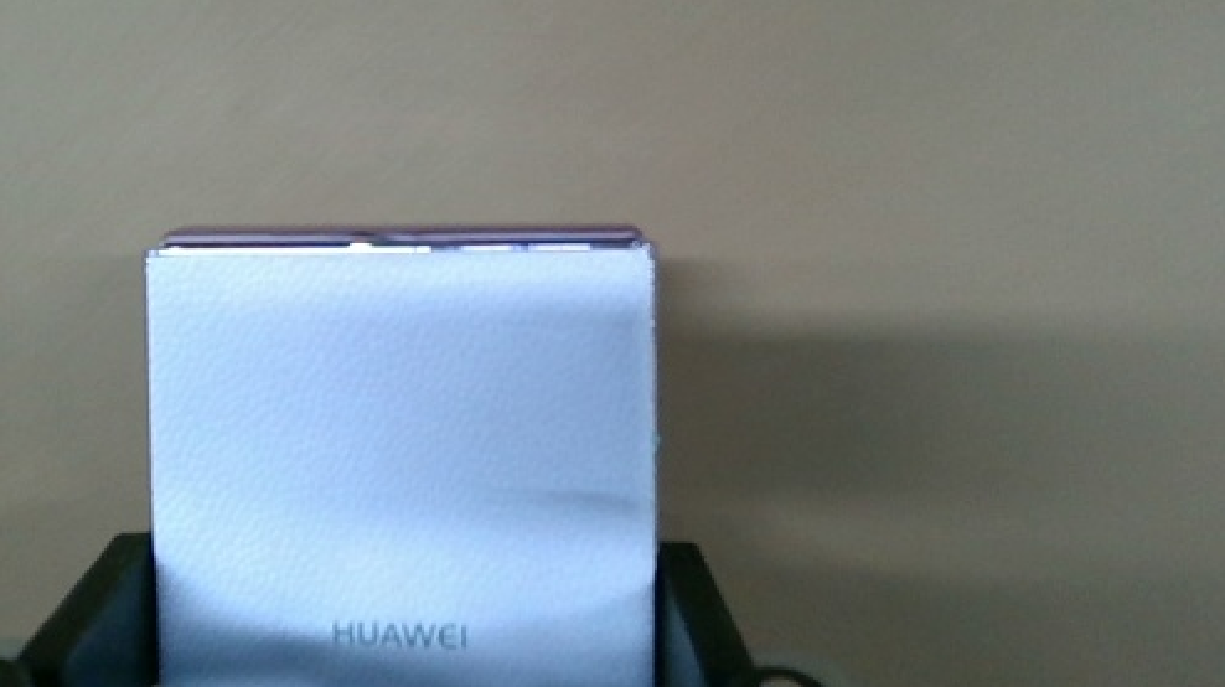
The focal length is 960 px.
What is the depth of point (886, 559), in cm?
18.6
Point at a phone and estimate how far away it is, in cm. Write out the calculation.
Position in the image: (405, 420)
Endpoints: (154, 522), (653, 522)
Size in pixels = 653 - 154 = 499 px
True size: about 7.1 cm
Distance = focal length * true size / size in pixels = 960 * 7.1 / 499 = 13.7 cm
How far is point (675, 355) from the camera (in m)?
0.188
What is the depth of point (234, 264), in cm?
13.6
